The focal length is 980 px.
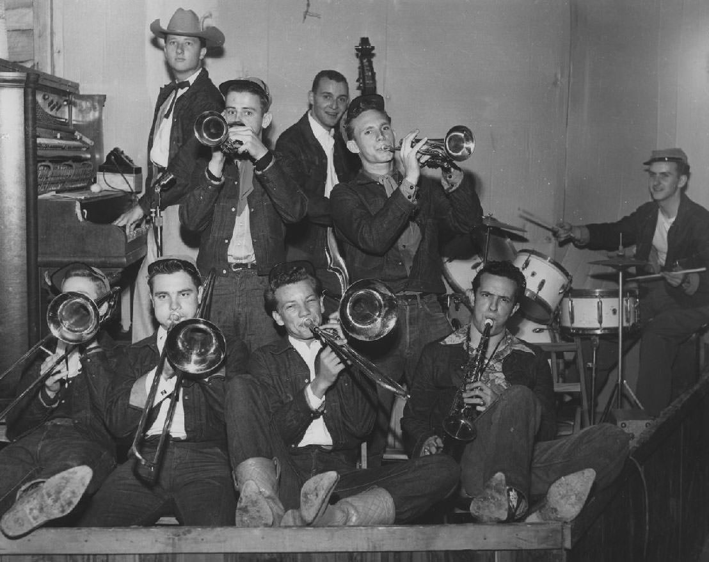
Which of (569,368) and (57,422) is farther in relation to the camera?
(569,368)

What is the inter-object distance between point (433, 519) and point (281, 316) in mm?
966

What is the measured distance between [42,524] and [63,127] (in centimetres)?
264

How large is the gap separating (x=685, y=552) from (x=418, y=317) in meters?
1.57

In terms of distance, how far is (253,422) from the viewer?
331 cm

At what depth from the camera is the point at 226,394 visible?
3365mm

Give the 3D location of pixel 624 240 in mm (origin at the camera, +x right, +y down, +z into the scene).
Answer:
(1765, -262, 6422)

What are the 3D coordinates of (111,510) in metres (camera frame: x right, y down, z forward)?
(-0.82, 0.77, 3.31)

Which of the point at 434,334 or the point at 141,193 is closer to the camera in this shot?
the point at 434,334

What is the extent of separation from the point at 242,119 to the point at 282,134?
107 cm

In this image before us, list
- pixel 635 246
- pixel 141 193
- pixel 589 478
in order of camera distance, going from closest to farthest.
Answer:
pixel 589 478 → pixel 141 193 → pixel 635 246

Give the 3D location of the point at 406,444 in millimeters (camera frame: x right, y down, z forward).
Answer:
(204, 640, 3842)

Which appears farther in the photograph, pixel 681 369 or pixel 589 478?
pixel 681 369

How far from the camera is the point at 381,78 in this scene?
6328 millimetres

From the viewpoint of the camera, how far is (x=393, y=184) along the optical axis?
13.8 ft

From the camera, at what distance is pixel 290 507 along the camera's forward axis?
10.8 ft

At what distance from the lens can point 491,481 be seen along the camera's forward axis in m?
3.20

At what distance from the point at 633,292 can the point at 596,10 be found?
79.0 inches

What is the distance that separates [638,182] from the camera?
6711 mm

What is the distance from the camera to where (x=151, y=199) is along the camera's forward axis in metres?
4.57

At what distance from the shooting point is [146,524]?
3328mm

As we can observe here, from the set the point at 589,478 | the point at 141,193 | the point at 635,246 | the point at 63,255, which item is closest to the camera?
the point at 589,478

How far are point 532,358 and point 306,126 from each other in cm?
193
